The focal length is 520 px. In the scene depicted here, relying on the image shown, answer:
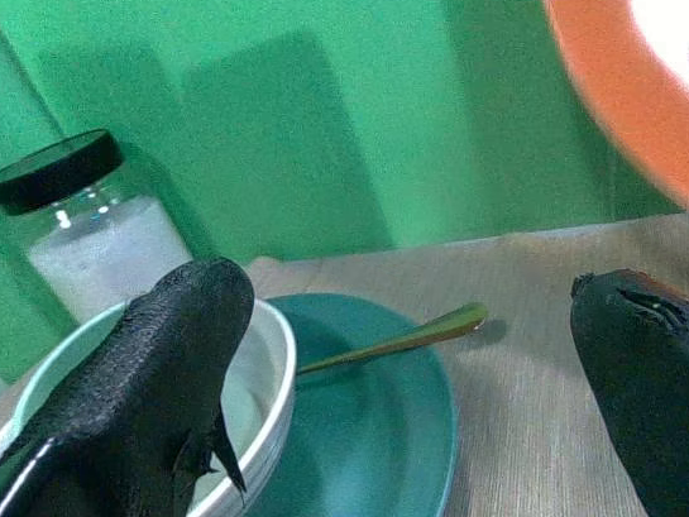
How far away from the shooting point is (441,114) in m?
0.334

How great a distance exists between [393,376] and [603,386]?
0.178 metres

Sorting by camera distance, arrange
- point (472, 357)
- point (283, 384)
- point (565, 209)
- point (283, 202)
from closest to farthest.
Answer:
point (283, 384), point (472, 357), point (565, 209), point (283, 202)

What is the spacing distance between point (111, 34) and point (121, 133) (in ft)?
0.253

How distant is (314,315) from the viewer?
318 millimetres

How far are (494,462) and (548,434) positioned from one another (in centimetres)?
2.6

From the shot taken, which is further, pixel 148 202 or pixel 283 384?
pixel 148 202

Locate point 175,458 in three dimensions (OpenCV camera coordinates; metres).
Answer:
(-0.023, 0.027, 0.072)

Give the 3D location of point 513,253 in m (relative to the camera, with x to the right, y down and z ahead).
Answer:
(0.116, -0.003, 0.348)

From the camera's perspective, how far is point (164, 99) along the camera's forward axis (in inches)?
15.37

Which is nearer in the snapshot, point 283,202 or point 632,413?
point 632,413

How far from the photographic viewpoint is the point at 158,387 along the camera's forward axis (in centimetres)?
6.7

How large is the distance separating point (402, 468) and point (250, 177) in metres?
0.260

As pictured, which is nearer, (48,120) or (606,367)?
(606,367)

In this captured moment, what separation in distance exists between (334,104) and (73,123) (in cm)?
23.0

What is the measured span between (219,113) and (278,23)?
0.084 meters

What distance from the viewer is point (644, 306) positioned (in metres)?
0.076

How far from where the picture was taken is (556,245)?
0.339 meters

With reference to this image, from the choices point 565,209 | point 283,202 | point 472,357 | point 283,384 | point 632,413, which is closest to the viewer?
point 632,413

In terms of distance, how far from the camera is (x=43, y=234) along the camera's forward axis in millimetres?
370

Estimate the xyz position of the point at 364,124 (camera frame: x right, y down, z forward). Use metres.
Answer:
(0.014, -0.093, 0.354)

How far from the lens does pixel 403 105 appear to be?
338 mm

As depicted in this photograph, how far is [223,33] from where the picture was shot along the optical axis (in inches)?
13.70
